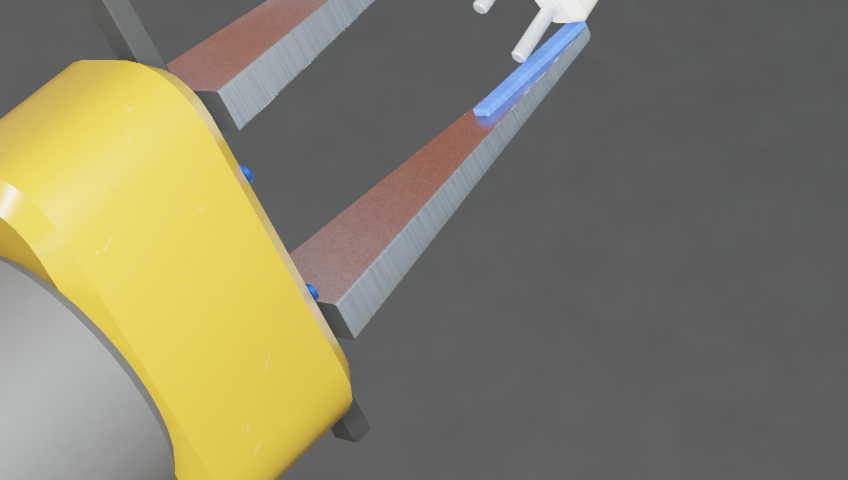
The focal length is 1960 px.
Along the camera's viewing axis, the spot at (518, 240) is 181.4 centimetres out.
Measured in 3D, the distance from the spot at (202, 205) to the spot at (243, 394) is 4.4 centimetres.
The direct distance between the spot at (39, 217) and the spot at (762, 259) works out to 143.4 centimetres.
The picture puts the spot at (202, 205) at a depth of 42.7 centimetres.
